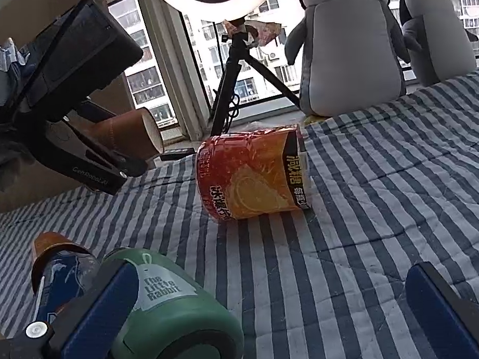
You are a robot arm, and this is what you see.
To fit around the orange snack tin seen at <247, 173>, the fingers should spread 0.098 meters.
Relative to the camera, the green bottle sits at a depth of 0.141 meters.
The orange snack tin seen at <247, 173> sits 0.274 meters from the camera.
